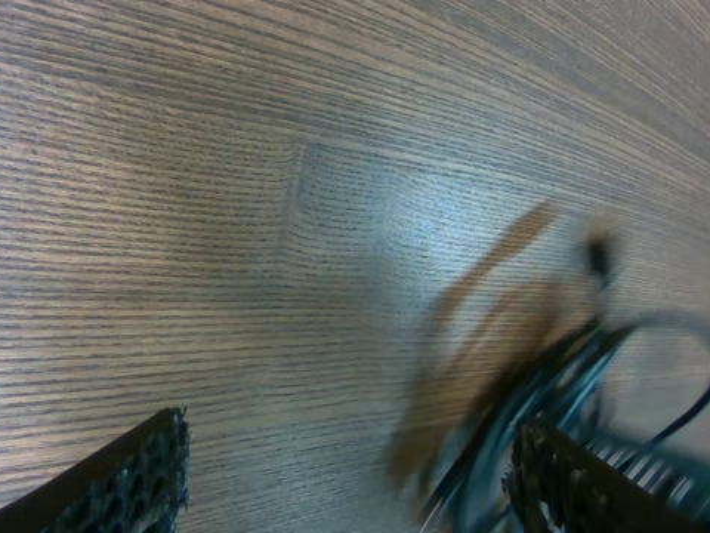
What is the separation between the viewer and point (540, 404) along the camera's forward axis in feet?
0.799

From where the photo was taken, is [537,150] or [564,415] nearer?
[537,150]

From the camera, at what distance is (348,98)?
145 mm

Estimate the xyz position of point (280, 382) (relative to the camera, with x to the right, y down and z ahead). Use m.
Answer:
(-0.024, 0.038, 0.158)

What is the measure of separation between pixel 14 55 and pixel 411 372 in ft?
0.514

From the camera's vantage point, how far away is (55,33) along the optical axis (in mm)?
103

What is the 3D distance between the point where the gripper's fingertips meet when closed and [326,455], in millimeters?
90

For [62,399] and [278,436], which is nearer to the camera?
[62,399]

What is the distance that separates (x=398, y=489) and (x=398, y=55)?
0.171m

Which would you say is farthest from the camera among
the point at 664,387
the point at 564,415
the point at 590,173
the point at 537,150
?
the point at 664,387

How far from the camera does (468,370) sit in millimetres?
211

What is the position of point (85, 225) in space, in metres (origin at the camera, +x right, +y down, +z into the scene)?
(-0.065, -0.010, 0.115)

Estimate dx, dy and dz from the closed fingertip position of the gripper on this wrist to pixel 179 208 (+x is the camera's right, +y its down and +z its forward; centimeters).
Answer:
(-4.6, -4.9, 3.1)

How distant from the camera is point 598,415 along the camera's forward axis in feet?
0.960

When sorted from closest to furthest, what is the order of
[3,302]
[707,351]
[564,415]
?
[3,302]
[564,415]
[707,351]

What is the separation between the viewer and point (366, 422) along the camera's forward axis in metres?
0.184

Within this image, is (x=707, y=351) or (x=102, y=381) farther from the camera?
(x=707, y=351)

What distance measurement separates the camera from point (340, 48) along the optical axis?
0.140 metres

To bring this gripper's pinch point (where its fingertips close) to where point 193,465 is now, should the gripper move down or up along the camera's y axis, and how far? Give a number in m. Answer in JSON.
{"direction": "down", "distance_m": 0.027}

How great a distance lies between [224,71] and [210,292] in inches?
2.34

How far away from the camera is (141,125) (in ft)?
0.381

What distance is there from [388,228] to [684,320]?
11.10 inches

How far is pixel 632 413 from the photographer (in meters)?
0.323

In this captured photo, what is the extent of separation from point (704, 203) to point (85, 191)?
0.347 m

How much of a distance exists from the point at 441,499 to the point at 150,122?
7.98 inches

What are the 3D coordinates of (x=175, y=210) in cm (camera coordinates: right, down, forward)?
(-4.7, -1.4, 12.6)

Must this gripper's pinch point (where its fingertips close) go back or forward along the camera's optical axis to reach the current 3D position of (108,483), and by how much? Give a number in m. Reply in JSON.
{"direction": "back", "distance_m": 0.026}
